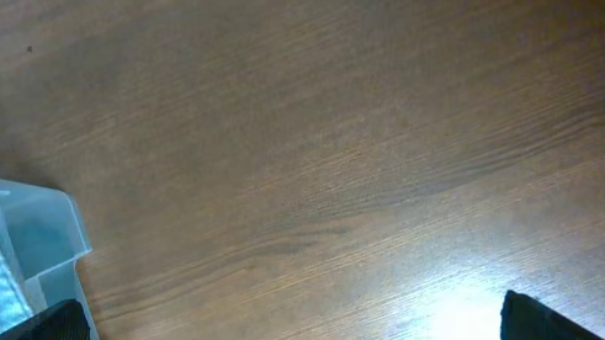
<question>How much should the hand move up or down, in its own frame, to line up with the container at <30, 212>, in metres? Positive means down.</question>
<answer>0.082</answer>
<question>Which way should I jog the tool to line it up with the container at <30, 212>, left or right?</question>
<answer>left</answer>
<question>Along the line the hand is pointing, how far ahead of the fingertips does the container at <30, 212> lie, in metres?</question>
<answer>0.194</answer>
